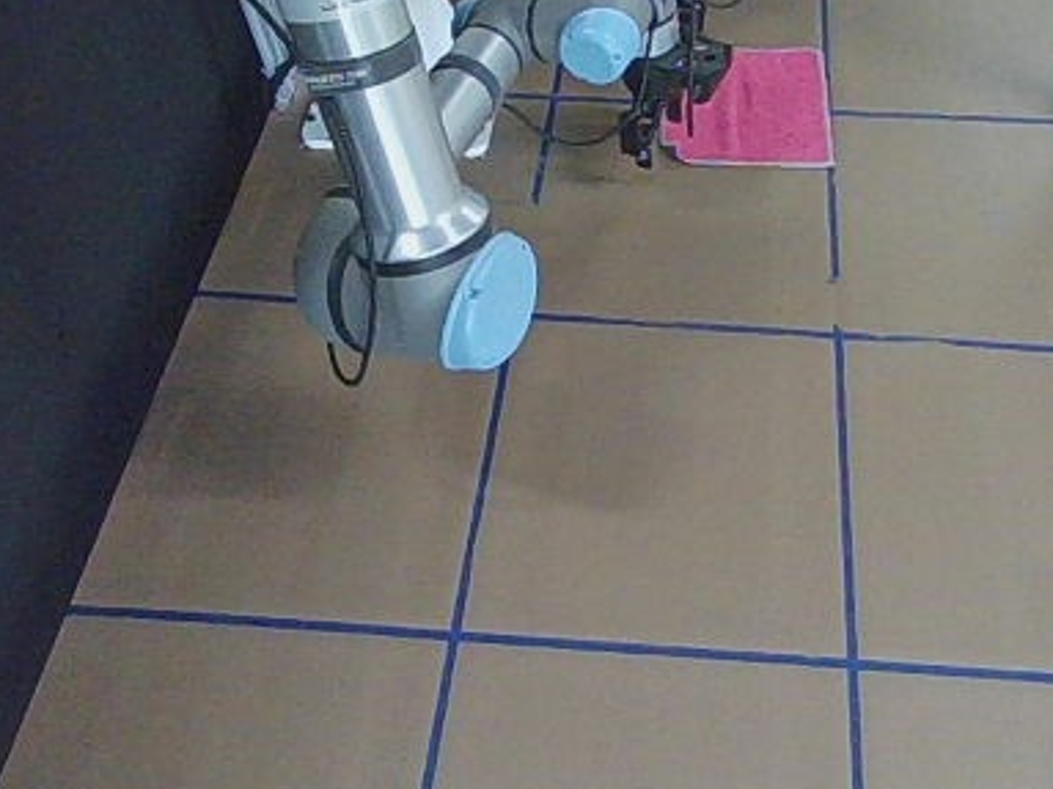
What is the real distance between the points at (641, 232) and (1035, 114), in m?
0.61
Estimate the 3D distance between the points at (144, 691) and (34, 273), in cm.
44.9
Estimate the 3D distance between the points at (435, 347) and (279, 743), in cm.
43.0
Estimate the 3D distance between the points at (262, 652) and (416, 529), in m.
0.19
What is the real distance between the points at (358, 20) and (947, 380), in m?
0.79
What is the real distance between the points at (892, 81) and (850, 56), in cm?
7.9
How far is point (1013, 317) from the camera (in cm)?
125.2
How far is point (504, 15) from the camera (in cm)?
109.9
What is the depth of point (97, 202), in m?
1.19
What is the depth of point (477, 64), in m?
1.06
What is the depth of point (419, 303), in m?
0.81
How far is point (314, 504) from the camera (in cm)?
110.4
